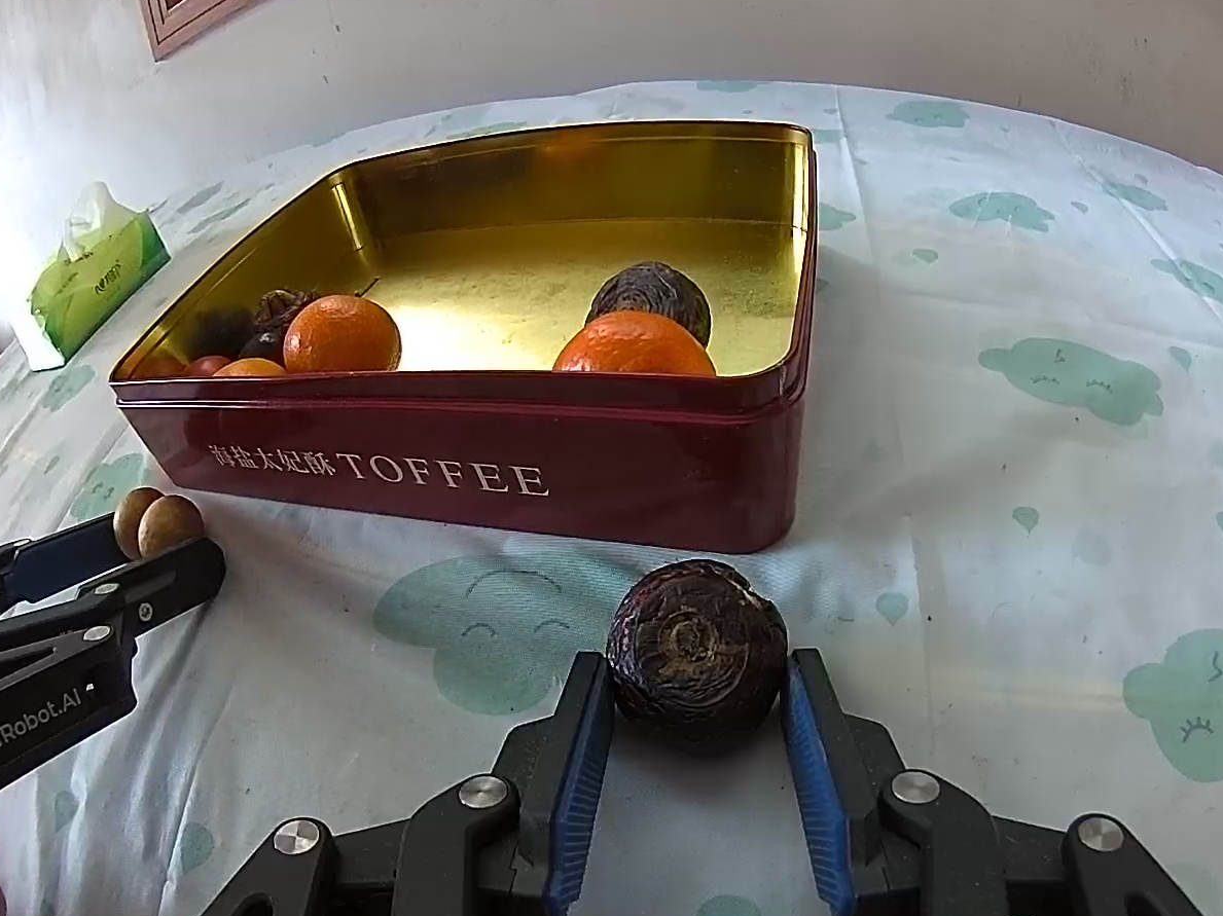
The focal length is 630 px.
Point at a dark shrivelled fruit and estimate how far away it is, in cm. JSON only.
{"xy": [696, 649], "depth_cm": 11.2}
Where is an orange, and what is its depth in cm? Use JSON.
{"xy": [342, 333], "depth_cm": 17.3}
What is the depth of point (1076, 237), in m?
0.261
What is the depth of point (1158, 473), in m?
0.160
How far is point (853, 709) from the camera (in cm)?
12.4
